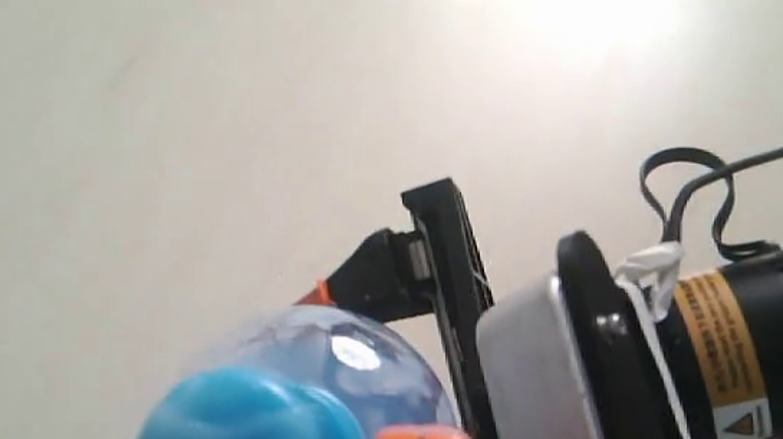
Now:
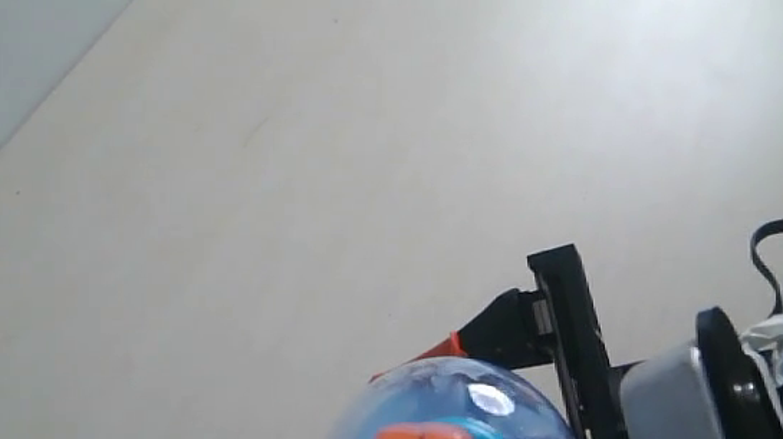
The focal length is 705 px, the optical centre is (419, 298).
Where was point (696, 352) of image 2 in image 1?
[555, 282]
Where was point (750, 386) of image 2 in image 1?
[615, 318]
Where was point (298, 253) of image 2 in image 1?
[172, 204]
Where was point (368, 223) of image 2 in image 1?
[252, 169]
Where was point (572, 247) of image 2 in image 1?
[449, 181]
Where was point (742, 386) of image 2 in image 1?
[606, 318]
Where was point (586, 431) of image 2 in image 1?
[463, 380]
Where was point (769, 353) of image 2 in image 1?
[649, 286]
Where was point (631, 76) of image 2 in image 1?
[533, 9]
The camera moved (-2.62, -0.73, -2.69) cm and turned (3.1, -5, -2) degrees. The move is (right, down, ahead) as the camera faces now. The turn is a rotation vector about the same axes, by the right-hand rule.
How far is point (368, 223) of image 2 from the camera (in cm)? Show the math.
Match in image 1: (252, 169)
Lens distortion: small
Without the rotation = (252, 169) rotated by (-3.1, 5, 2) degrees = (321, 205)
Parallax in x = 321 − 368 = -47 px
Pixels from centre = 321 − 419 = -98 px
Depth = (focal length × move right − pixels from centre × move ahead) ÷ parallax = (705 × (-2.62) − (-98) × (-2.69)) ÷ (-47) = (-1847.1 − 263.62) ÷ (-47) = -2110.72 ÷ (-47) = 44.9 cm
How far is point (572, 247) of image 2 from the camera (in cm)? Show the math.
Match in image 1: (449, 181)
Lens distortion: small
Without the rotation = (449, 181) rotated by (-3.1, 5, 2) degrees = (514, 221)
Parallax in x = 514 − 572 = -58 px
Pixels from centre = 514 − 419 = 95 px
Depth = (focal length × move right − pixels from centre × move ahead) ÷ parallax = (705 × (-2.62) − 95 × (-2.69)) ÷ (-58) = (-1847.1 − (-255.55)) ÷ (-58) = -1591.55 ÷ (-58) = 27.4 cm
